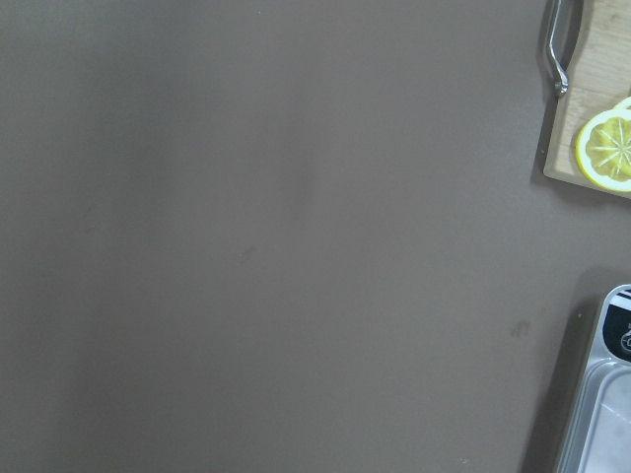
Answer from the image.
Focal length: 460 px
<question>depth from camera for point [526, 292]
Measure in centimetres.</question>
<answer>Roughly 32.8 centimeters.</answer>
<question>Checking: how far is point [566, 103] from my camera right now, in centimetres?</question>
<answer>Roughly 32.8 centimeters.</answer>
<question>Estimate depth: point [245, 291]. Measure in centimetres.</question>
<answer>Roughly 32.9 centimeters.</answer>
<question>What distance separates point [14, 286] from the camera, in centimetres?</question>
<answer>Roughly 33.0 centimeters.</answer>
<question>Where along the depth axis is point [252, 420], counting from the camera, in centimetres?</question>
<answer>Roughly 32.0 centimeters.</answer>
<question>For the log: distance between point [526, 292] and point [566, 103], in centimetres?</question>
<answer>Roughly 13.8 centimeters.</answer>
